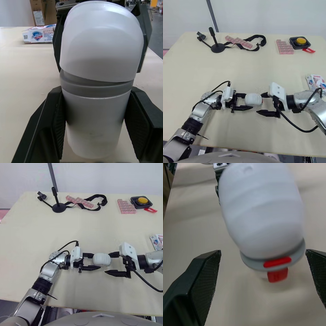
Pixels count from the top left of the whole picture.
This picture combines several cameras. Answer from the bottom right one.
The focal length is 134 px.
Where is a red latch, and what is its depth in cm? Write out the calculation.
Location: (276, 262)
Endpoints: (263, 265), (291, 258)
Size in the image = √((291 - 263)² + (265 - 258)²) = 29 px
Actual size ≈ 1.9 cm
Depth = focal length × actual size / size in the image = 134 × 1.9 / 29 = 8.8 cm
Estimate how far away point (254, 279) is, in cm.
12.9
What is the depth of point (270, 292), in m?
0.121
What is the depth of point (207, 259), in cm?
7.6
